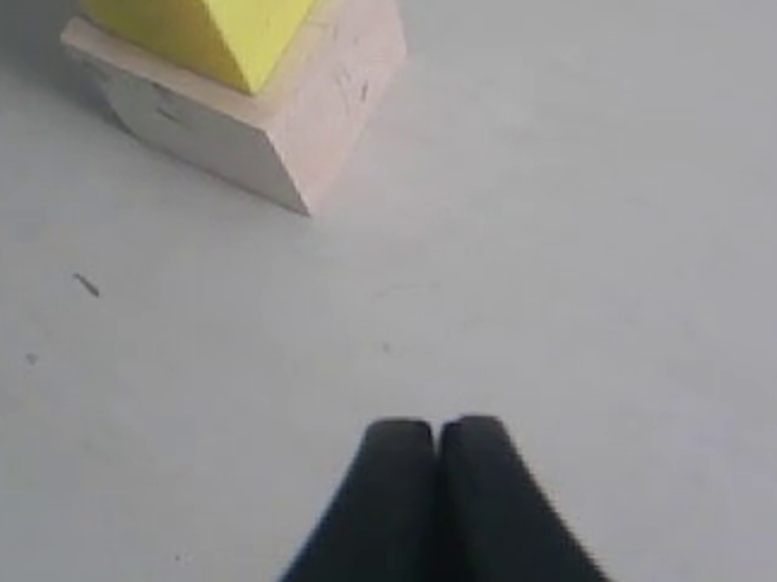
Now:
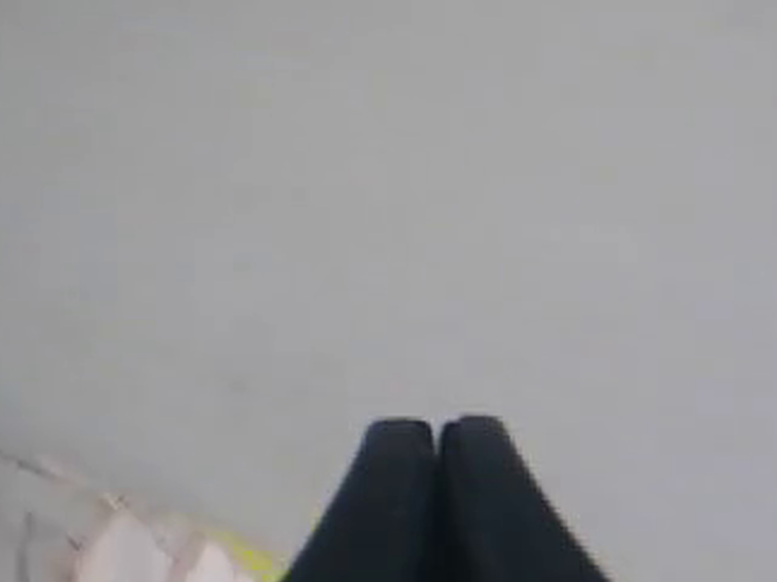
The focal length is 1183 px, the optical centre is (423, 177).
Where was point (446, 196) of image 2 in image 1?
out of view
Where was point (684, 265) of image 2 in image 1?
out of view
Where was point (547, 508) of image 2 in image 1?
on the gripper
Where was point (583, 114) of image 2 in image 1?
out of view
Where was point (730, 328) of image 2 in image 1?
out of view
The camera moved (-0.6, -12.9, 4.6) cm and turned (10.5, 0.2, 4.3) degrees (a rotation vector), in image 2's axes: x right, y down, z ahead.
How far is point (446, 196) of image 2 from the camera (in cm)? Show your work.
Same point in image 1: out of view, so can't triangulate
Depth ≈ 52.3 cm
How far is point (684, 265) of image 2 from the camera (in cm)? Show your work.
Same point in image 1: out of view, so can't triangulate
Depth ≈ 48.9 cm
